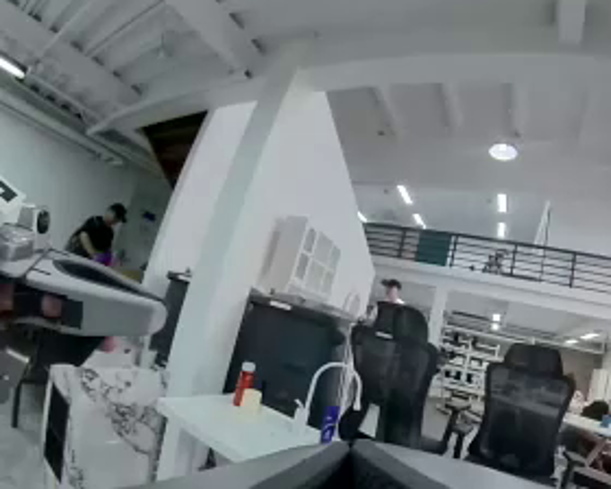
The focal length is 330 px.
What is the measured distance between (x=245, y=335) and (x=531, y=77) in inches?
79.05

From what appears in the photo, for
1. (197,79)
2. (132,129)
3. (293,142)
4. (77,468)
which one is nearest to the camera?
(77,468)

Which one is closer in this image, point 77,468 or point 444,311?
point 77,468

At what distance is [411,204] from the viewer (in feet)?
26.506

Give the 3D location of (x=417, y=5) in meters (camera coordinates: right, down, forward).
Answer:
(0.546, -1.275, 1.491)

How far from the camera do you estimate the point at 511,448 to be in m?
1.380

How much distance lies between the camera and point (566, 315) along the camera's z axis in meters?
5.457

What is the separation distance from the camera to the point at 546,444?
1287 millimetres

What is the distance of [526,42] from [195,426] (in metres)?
2.175

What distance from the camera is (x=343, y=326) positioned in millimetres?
1736

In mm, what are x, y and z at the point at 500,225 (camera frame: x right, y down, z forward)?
(4863, -556, 7400)

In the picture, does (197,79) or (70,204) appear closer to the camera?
(197,79)

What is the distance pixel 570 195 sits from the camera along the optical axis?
5.771 m

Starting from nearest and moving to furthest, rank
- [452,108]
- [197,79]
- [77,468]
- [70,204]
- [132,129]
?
[77,468]
[197,79]
[132,129]
[70,204]
[452,108]

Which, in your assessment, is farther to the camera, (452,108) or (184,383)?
(452,108)

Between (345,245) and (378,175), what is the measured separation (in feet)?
12.599

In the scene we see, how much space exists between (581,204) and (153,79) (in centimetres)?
776.5

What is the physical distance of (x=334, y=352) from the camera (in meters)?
1.712

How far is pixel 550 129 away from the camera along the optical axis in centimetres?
542.7

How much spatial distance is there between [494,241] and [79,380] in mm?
7232

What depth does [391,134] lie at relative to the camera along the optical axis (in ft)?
25.251

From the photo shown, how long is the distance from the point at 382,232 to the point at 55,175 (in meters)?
6.526

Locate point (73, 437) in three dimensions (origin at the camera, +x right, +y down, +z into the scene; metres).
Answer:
(-1.056, 0.811, 1.179)
